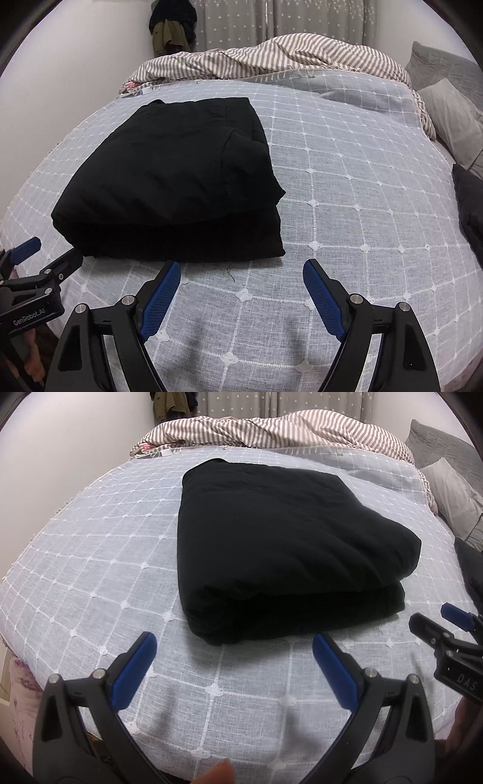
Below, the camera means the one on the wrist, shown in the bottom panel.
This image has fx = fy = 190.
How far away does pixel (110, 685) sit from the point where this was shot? Pixel (110, 685) sits about 5.6 cm away.
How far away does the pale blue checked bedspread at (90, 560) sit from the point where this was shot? The pale blue checked bedspread at (90, 560) sits about 24.2 cm away.
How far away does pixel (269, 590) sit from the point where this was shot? Pixel (269, 590) sits about 14.1 cm away.
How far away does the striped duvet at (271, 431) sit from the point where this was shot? The striped duvet at (271, 431) sits about 60.4 cm away.
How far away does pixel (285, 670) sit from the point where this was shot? Pixel (285, 670) sits about 16.3 cm away.
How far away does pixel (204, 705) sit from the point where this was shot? Pixel (204, 705) sits about 14.1 cm away.
